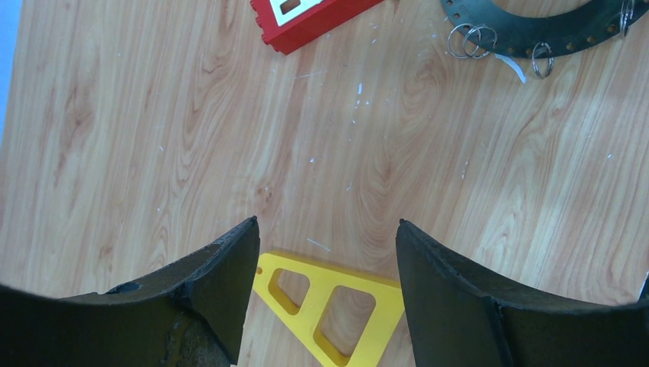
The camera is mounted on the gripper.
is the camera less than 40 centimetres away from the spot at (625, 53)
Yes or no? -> Yes
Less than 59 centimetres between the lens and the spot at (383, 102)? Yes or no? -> Yes
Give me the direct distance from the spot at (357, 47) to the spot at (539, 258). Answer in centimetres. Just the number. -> 20.4
